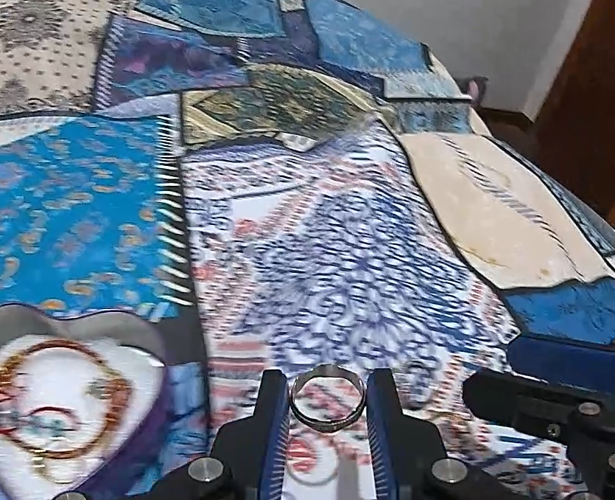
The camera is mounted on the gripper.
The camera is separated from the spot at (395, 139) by 0.337 meters.
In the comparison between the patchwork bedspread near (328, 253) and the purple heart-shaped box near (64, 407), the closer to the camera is the purple heart-shaped box.
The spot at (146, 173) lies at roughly 0.306 meters from the camera.
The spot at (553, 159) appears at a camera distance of 1.953 meters.
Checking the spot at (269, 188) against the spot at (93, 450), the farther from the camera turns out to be the spot at (269, 188).
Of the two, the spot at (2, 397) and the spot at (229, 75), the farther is the spot at (229, 75).
